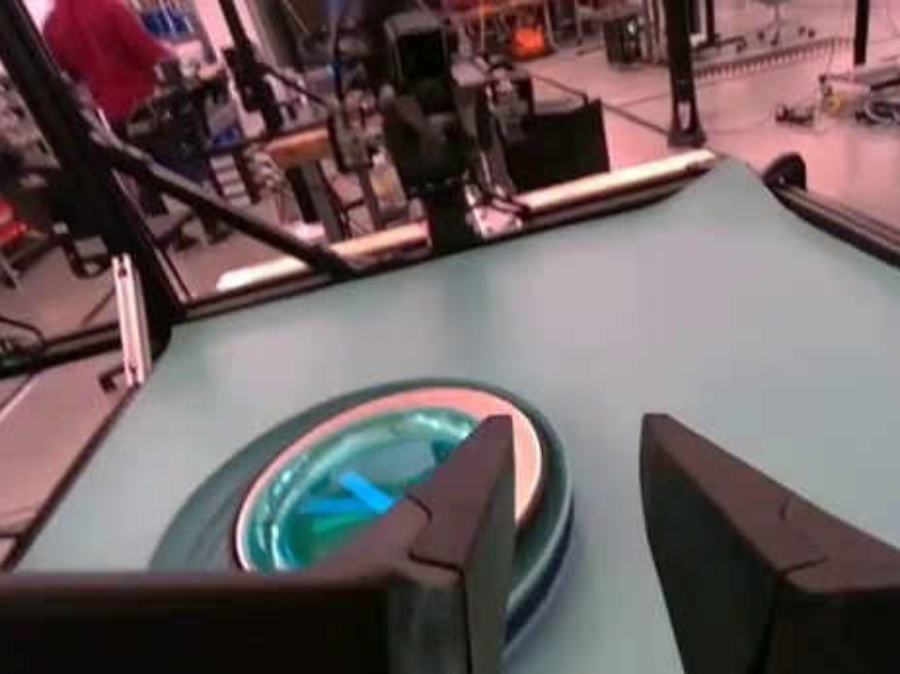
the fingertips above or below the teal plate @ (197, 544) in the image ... Above
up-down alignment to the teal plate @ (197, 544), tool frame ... 188 mm down
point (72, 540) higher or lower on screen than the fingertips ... Lower
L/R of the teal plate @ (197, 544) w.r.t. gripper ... Left
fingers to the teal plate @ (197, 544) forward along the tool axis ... 216 mm
